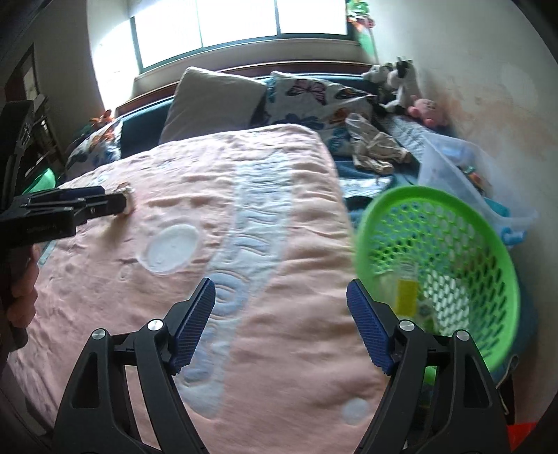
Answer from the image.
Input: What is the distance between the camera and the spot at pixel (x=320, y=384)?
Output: about 13.1 centimetres
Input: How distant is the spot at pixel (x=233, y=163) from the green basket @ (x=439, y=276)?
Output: about 43.9 centimetres
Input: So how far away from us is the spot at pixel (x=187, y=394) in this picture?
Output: about 12.7 centimetres
